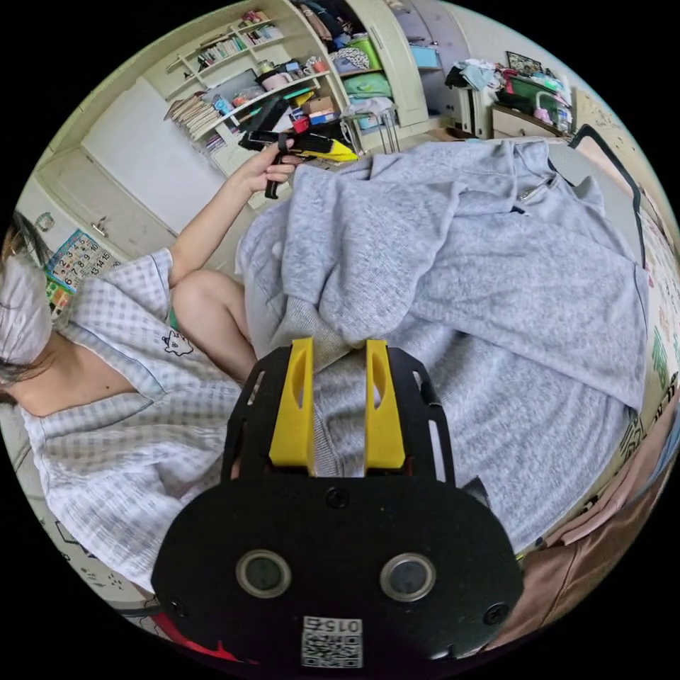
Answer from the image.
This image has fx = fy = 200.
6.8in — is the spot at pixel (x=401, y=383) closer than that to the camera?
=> Yep
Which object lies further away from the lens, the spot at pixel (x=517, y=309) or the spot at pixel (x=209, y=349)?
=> The spot at pixel (x=209, y=349)
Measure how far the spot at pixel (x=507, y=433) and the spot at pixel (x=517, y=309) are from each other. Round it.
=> 4in
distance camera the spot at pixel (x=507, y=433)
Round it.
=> 5in
